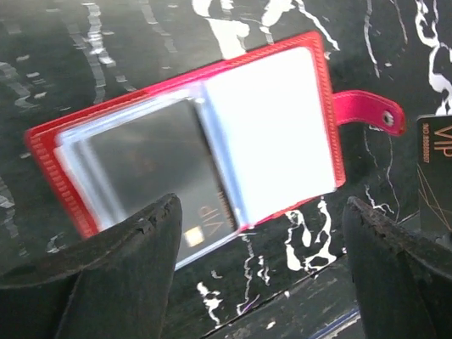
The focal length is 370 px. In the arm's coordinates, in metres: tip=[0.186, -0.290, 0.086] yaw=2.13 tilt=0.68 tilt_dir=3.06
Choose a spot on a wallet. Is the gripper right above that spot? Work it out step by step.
Wallet: pixel (219, 137)
Spot straight below the gripper: (216, 158)
Gap right in the picture ≈ 0.002 m
Gap up in the picture ≈ 0.011 m
Picture right, in the arm's axes = (cos(yaw), sin(yaw)) = (cos(2.13), sin(2.13)) = (-0.531, 0.848)
Picture up, in the arm's axes = (-sin(yaw), cos(yaw)) = (-0.848, -0.531)
Move = gap right * picture right + gap up * picture up = 0.002 * (-0.531, 0.848) + 0.011 * (-0.848, -0.531) = (-0.010, -0.004) m
Goal = tip + move = (0.186, -0.290) + (-0.010, -0.004) = (0.176, -0.294) m
Length of the move = sqrt((-0.010)^2 + (-0.004)^2) = 0.011 m
Lined up (within 0.02 m)? 0.011 < 0.02, so yes
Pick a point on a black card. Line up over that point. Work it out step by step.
Black card: pixel (152, 155)
Spot straight below the gripper: (216, 158)
Gap right in the picture ≈ -0.033 m
Gap up in the picture ≈ 0.008 m
Picture right, in the arm's axes = (cos(yaw), sin(yaw)) = (cos(2.13), sin(2.13)) = (-0.531, 0.848)
Picture up, in the arm's axes = (-sin(yaw), cos(yaw)) = (-0.848, -0.531)
Move = gap right * picture right + gap up * picture up = -0.033 * (-0.531, 0.848) + 0.008 * (-0.848, -0.531) = (0.011, -0.032) m
Goal = tip + move = (0.186, -0.290) + (0.011, -0.032) = (0.197, -0.322) m
Length of the move = sqrt(0.011^2 + (-0.032)^2) = 0.034 m
Lined up before moving (within 0.02 m)? 0.034 >= 0.02, so no
